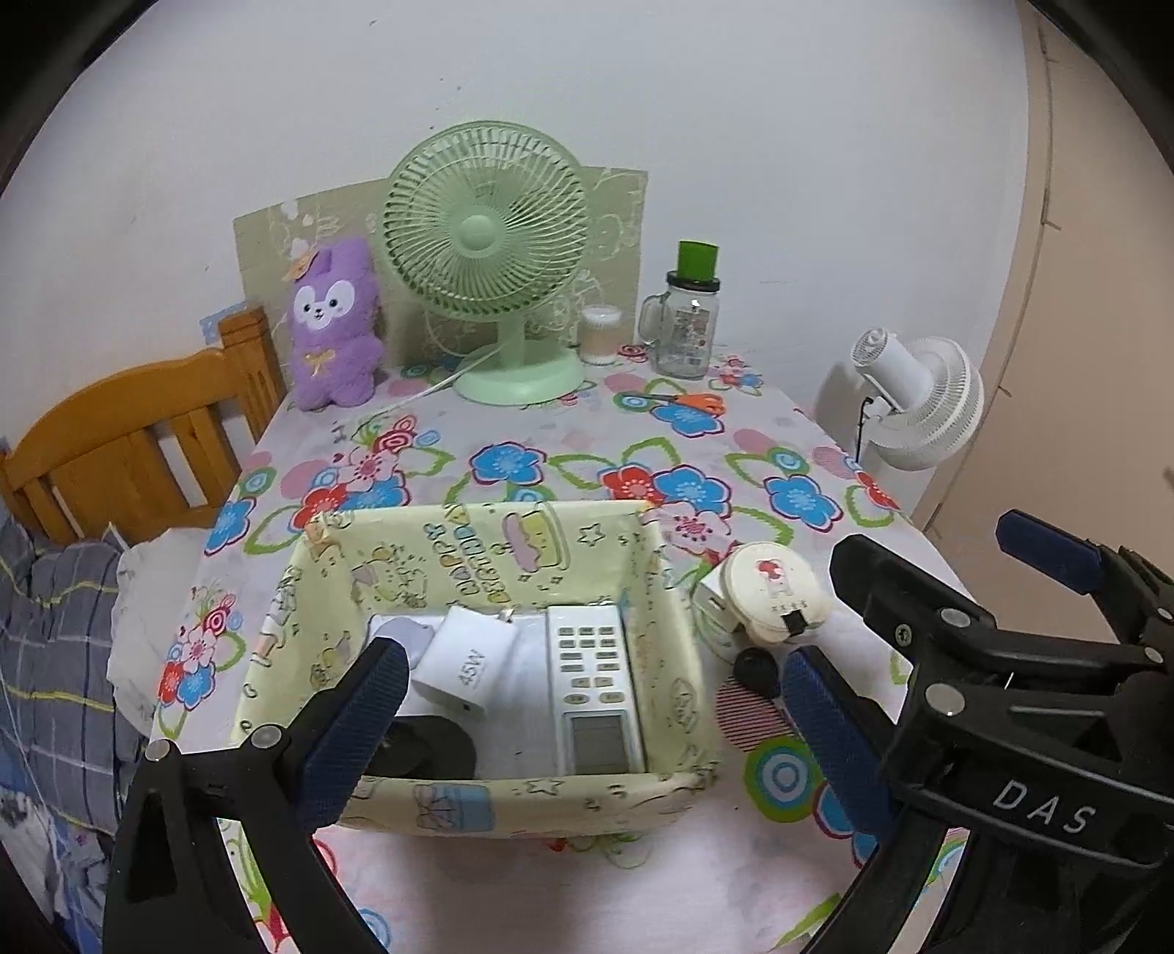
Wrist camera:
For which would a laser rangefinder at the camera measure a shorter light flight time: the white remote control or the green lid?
the white remote control
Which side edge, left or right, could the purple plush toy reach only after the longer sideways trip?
right
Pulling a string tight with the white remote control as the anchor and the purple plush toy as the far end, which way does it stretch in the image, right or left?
left
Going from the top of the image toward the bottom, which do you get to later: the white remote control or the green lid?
the white remote control
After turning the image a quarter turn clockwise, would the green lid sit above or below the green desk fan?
below
